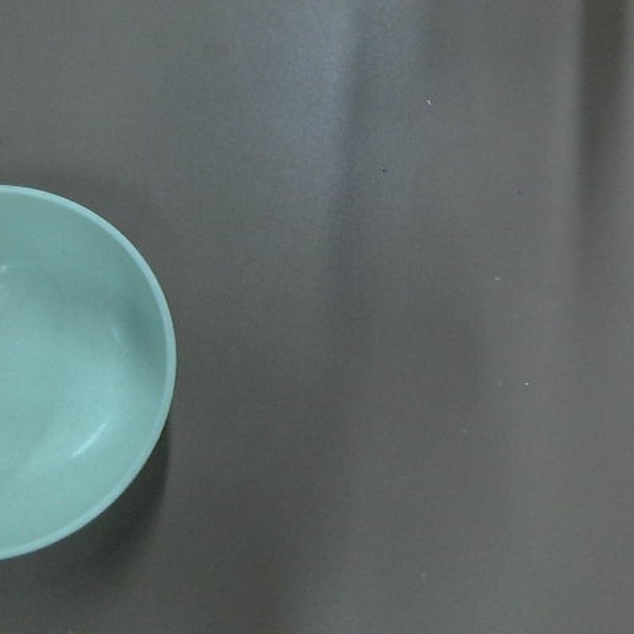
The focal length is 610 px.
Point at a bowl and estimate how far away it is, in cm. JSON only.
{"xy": [46, 336], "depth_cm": 27.2}
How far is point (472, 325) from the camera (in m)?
0.30
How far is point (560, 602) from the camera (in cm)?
28.1
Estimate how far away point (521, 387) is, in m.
0.29
